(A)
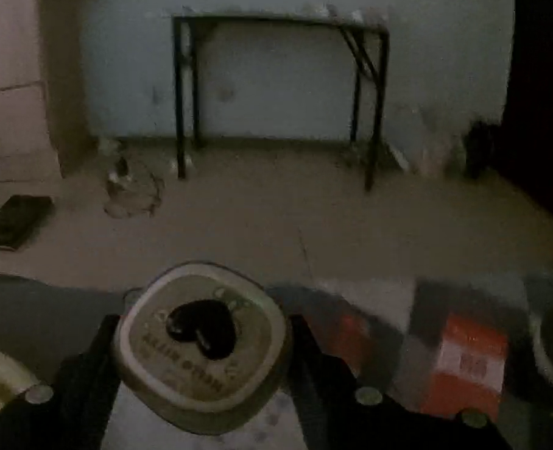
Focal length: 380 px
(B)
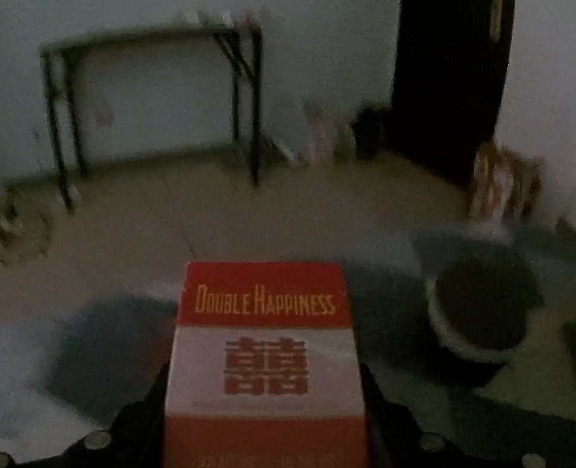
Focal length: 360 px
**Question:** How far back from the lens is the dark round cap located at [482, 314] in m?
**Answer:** The depth is 0.19 m.

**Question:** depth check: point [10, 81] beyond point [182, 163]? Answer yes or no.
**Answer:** No

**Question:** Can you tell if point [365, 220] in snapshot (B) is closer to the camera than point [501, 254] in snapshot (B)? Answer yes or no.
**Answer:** No

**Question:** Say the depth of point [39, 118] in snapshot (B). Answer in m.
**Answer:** That's 1.43 m.

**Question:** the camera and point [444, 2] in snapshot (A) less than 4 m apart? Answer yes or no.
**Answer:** Yes

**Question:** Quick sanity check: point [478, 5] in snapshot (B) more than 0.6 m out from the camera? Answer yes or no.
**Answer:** Yes

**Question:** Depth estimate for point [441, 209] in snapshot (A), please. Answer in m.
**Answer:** Estimated at 1.63 m.

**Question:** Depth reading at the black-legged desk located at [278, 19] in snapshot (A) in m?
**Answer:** It's about 1.29 m away.

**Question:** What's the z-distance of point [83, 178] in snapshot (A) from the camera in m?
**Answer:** Its depth is about 1.49 m.

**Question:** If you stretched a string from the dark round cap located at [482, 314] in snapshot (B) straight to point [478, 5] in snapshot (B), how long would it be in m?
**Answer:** It's about 2.02 m.

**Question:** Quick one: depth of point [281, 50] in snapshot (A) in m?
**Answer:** 1.74 m.

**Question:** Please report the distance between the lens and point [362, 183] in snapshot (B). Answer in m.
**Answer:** It's 1.83 m away.

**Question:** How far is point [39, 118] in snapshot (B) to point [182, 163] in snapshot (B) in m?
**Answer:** Roughly 0.79 m.

